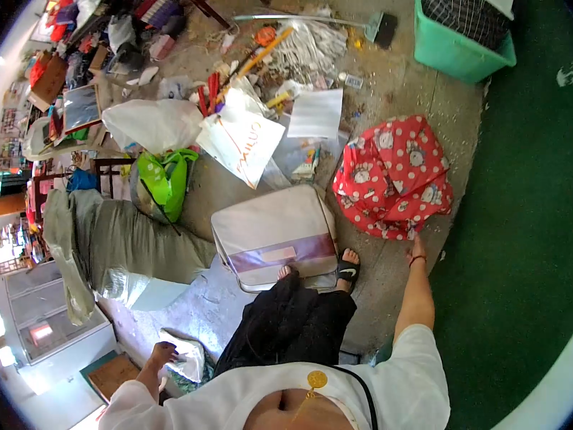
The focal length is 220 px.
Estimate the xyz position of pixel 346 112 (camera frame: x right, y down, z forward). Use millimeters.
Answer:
(301, -522, 1004)

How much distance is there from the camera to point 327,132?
985 millimetres

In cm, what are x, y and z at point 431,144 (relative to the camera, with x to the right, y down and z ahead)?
(58.9, -29.0, 72.8)

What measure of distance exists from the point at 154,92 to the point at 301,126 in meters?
1.527

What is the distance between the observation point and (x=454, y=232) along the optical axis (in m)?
0.878

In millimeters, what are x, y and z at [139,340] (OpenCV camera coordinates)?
(-1896, 1600, 2016)

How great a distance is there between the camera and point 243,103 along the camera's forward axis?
1.036 m

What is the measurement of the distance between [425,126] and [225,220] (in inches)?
41.68

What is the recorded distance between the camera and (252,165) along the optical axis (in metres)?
1.136

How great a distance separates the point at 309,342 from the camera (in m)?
0.570

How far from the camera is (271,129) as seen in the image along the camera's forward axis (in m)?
1.068

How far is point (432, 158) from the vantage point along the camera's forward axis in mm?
734

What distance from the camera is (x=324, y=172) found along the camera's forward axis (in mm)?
1065

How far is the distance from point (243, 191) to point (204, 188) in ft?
0.847

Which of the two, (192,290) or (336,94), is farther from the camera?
(192,290)

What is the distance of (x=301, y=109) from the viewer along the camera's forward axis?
102.6cm

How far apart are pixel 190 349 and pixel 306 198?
1.686 metres

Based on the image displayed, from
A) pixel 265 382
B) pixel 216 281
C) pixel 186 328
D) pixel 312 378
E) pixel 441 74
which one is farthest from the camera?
pixel 186 328

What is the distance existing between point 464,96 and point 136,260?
206.8cm

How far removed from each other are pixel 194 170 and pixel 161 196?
311 millimetres

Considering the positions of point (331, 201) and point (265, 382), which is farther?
point (331, 201)

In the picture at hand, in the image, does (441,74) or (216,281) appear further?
(216,281)

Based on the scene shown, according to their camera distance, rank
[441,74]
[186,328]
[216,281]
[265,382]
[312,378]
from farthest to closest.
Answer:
[186,328] → [216,281] → [441,74] → [265,382] → [312,378]
